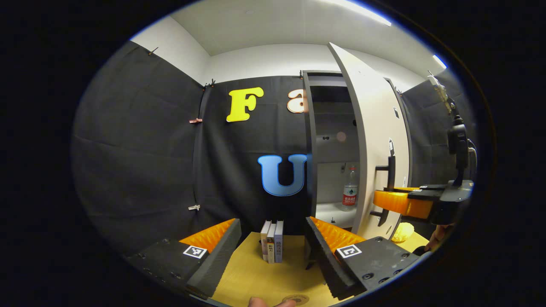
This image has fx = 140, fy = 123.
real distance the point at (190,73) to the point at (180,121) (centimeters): 57.0
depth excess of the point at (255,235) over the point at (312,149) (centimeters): 41.7
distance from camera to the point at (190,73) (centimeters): 84.5
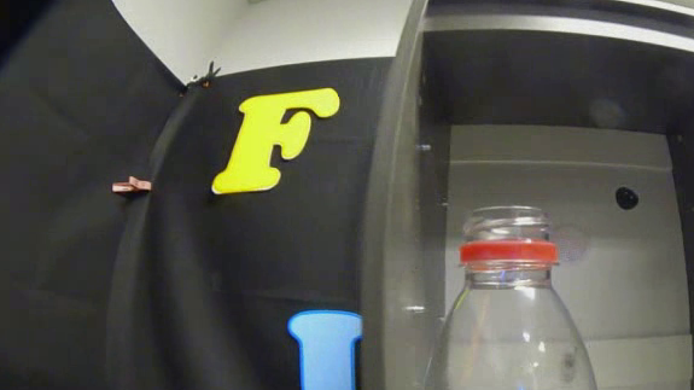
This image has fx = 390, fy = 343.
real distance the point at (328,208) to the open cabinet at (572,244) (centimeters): 48.6
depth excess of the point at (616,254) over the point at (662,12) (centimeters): 14.0
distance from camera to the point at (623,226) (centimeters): 44.1
